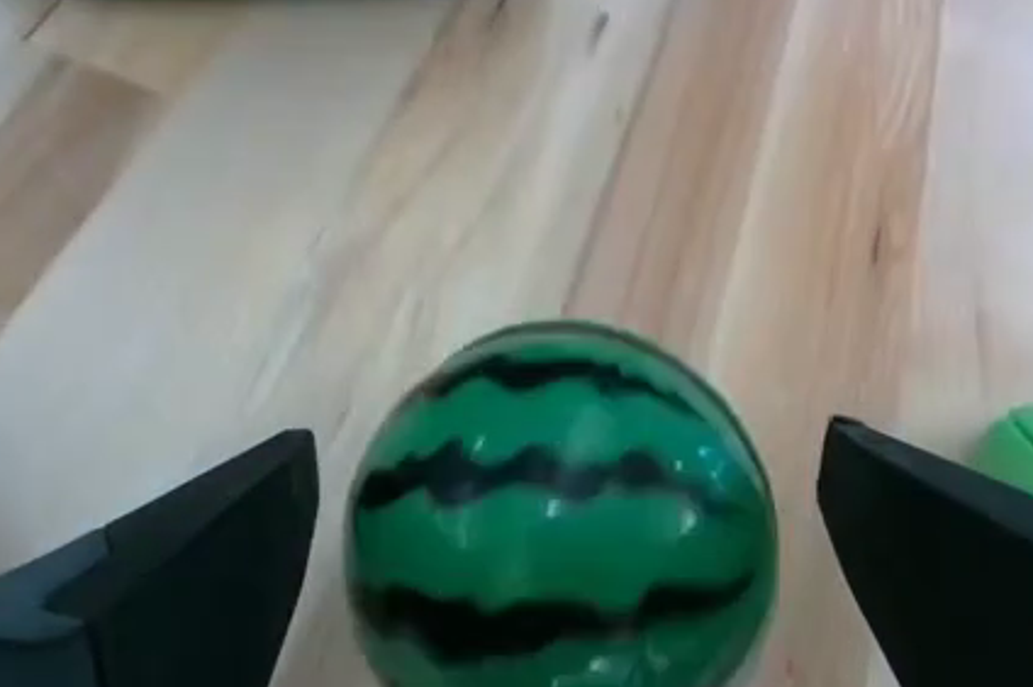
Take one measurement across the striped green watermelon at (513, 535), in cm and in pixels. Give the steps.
True size ≈ 5.5 cm
Endpoints: (344, 535), (775, 535)
Size in pixels = 775 - 344 = 431 px
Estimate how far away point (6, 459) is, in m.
0.14
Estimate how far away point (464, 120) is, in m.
0.19
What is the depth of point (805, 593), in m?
0.15
